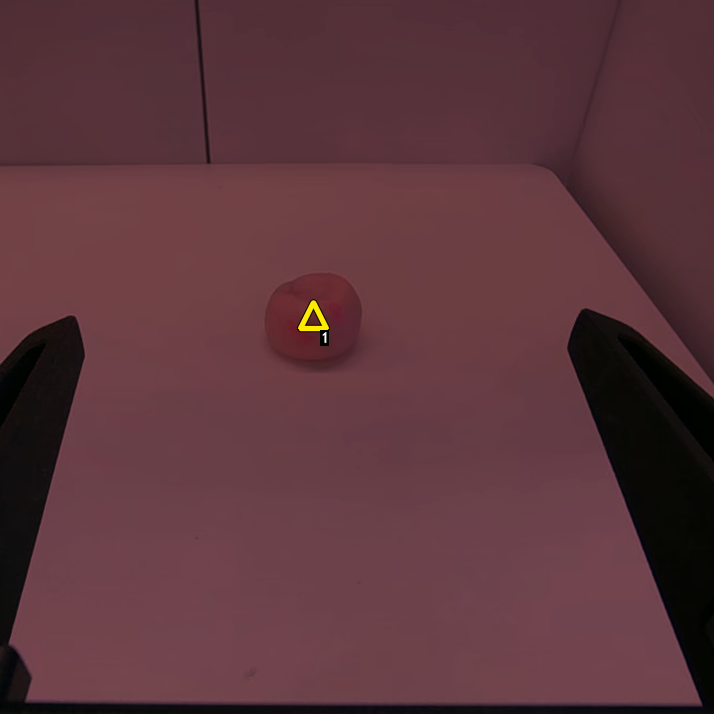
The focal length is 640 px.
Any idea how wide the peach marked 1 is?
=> About 6.2 cm.
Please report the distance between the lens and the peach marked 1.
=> The depth is 39.1 cm.
